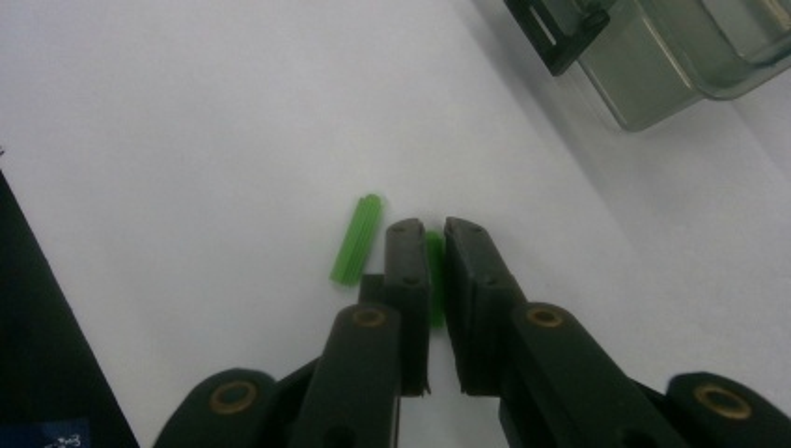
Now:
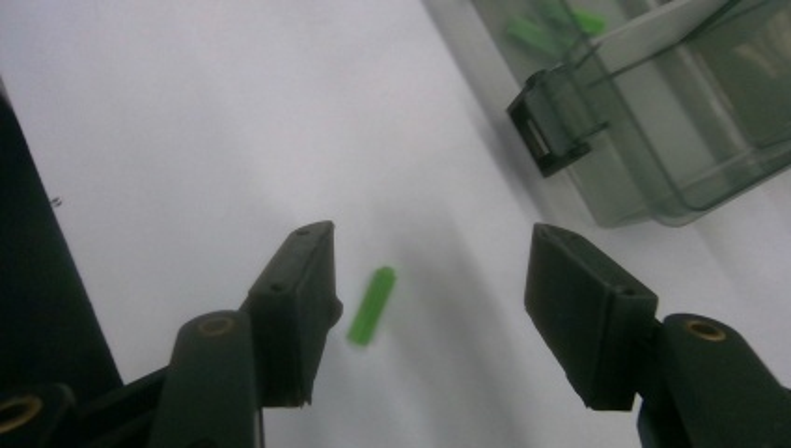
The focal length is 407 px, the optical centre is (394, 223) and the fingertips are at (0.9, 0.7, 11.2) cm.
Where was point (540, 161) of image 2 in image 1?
[546, 55]
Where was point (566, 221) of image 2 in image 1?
[583, 129]
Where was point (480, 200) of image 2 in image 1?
[478, 111]
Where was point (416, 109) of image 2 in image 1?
[396, 10]
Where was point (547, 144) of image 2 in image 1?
[554, 31]
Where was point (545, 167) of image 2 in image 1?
[553, 60]
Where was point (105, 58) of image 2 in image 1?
out of view
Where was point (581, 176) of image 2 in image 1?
[597, 71]
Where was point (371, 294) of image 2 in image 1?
[354, 226]
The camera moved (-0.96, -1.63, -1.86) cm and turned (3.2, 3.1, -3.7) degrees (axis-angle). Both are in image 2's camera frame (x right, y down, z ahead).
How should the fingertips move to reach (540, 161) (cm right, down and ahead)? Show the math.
Match in image 1: (546, 55)
Lens distortion: small
Without the rotation = (546, 55) rotated by (-3.2, -3.1, 3.7) degrees = (528, 93)
Parallax in y = 93 - 161 = -68 px
Pixels from centre = 93 - 223 = -130 px
Depth = (focal length * move down - pixels from centre * move ahead) / parallax = (407 * (-1.63) - (-130) * (-1.86)) / (-68) = (-663.41 - 241.8) / (-68) = -905.21 / (-68) = 13.3 cm
Right of the camera = (x - centre x) * depth / focal length = (540 - 394) * 13.3 / 407 = 4.8 cm
Down from the camera = (y - centre y) * depth / focal length = (161 - 223) * 13.3 / 407 = -2.0 cm
From the fingertips = (right, down, depth) - fingertips = (4.8, -2.0, 13.3) - (0.9, 0.7, 11.2) = (3.9, -2.7, 2.1) cm
If I closed now, would that point be between the fingertips? no
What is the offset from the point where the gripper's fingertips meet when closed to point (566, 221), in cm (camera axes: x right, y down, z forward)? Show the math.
Match in image 1: (583, 129)
Lens distortion: small
Without the rotation = (583, 129) rotated by (-3.2, -3.1, 3.7) degrees = (560, 166)
Parallax in y = 166 - 221 = -55 px
Pixels from centre = 166 - 223 = -57 px
Depth = (focal length * move down - pixels from centre * move ahead) / parallax = (407 * (-1.63) - (-57) * (-1.86)) / (-55) = (-663.41 - 106.02) / (-55) = -769.43 / (-55) = 14.0 cm
Right of the camera = (x - centre x) * depth / focal length = (566 - 394) * 14.0 / 407 = 5.9 cm
Down from the camera = (y - centre y) * depth / focal length = (221 - 223) * 14.0 / 407 = -0.1 cm
From the fingertips = (right, down, depth) - fingertips = (5.9, -0.1, 14.0) - (0.9, 0.7, 11.2) = (5.0, -0.8, 2.8) cm
If I closed now, would that point be between the fingertips? no
